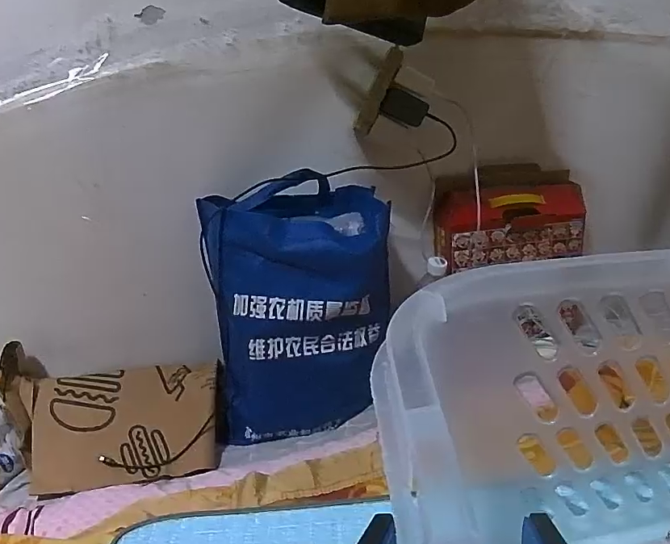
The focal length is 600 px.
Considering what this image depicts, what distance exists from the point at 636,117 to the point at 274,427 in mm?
839

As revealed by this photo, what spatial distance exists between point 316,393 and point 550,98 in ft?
2.04

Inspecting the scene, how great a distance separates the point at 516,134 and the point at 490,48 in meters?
0.16

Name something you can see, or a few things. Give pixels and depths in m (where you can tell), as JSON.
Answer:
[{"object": "brown paper bag", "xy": [123, 429], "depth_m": 0.846}, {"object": "clear plastic basket", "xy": [620, 280]}, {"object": "light blue mat", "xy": [265, 538], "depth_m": 0.268}, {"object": "red gift box", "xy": [511, 219], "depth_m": 0.962}, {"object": "blue tote bag", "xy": [301, 312], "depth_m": 0.806}]

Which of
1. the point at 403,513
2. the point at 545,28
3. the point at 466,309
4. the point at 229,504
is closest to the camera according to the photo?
the point at 403,513

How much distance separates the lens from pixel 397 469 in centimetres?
13.5

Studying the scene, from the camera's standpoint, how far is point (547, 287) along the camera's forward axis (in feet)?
0.64

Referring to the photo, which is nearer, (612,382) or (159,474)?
(612,382)

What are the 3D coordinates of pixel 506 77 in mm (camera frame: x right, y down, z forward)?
(265, -330, 931)

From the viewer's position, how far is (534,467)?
21.3cm

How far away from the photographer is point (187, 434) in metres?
0.84

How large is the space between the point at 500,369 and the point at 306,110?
73.5 centimetres

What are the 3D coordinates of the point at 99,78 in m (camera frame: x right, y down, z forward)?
(-0.340, -0.284, 0.784)

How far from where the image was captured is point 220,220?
0.81 meters

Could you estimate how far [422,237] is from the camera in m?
0.99

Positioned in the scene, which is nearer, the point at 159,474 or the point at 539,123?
the point at 159,474

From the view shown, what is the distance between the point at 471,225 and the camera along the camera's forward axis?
950 millimetres

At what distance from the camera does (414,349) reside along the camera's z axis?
16.9cm
